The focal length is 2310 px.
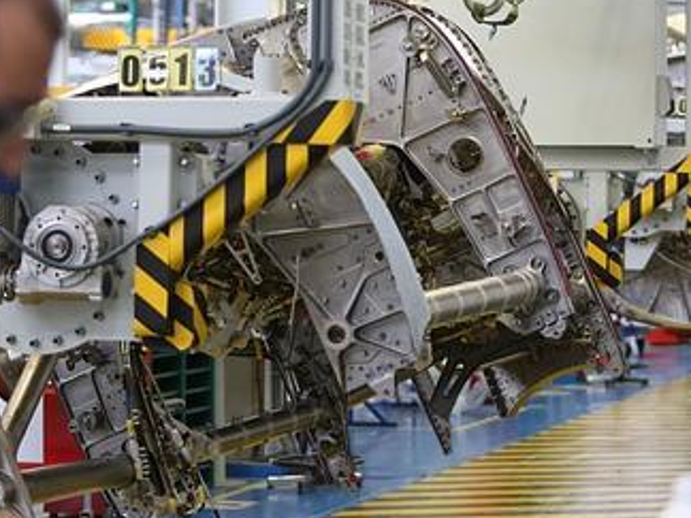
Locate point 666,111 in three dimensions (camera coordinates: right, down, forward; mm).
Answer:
(1678, -769, 12081)

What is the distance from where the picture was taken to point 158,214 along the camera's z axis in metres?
7.23

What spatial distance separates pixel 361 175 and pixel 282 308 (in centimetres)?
81

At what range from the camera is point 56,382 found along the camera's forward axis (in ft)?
29.2

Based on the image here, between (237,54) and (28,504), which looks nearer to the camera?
(28,504)

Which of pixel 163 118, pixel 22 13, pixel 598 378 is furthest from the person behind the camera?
pixel 598 378

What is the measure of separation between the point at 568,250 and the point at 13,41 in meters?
8.28

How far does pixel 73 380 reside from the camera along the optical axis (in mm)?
8827

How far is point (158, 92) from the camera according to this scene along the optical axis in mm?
7251

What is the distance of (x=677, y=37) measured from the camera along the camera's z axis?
59.6 ft

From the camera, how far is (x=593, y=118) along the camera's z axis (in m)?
11.8

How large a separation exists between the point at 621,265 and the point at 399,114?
2.38 meters

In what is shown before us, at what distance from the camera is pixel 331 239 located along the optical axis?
27.6 feet

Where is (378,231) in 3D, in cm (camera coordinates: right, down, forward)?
(12, -10, 823)

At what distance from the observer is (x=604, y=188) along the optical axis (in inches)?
473

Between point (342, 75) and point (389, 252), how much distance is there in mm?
1564

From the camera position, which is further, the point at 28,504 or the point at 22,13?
the point at 28,504

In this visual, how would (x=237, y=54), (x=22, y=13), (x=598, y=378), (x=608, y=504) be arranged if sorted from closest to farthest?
1. (x=22, y=13)
2. (x=237, y=54)
3. (x=608, y=504)
4. (x=598, y=378)

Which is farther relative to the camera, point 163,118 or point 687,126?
point 687,126

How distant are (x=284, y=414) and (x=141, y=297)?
2.23 m

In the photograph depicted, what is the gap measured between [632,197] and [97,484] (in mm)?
4682

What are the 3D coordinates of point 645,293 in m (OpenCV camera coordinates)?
(1.90, 0.22, 14.66)

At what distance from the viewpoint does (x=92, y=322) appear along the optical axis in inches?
289
